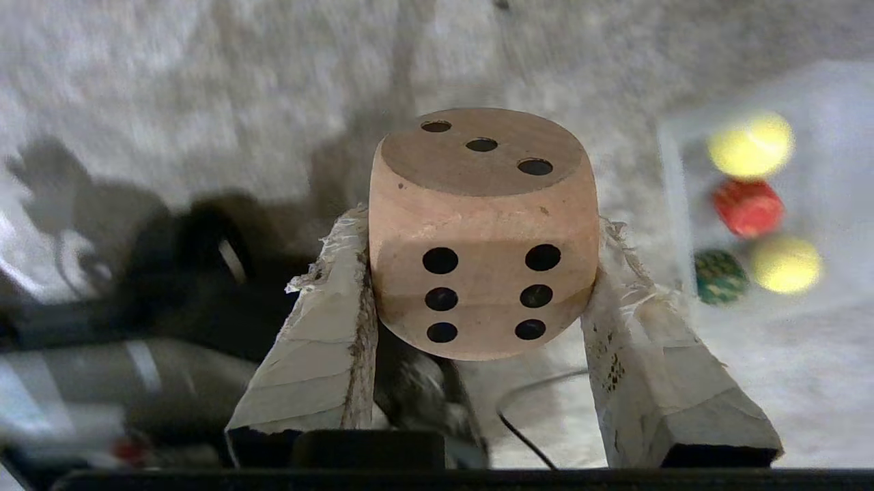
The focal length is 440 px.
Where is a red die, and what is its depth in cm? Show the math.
Location: (748, 203)
Edge pixels: (729, 180), (767, 232)
Span in pixels = sqrt((767 - 729)^2 + (232 - 180)^2) = 64 px
Real span: about 6.4 cm
Depth = focal length * real span / span in pixels = 440 * 6.4 / 64 = 44.0 cm
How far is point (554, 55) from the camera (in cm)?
41.1
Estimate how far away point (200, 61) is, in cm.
43.0
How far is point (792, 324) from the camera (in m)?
0.590
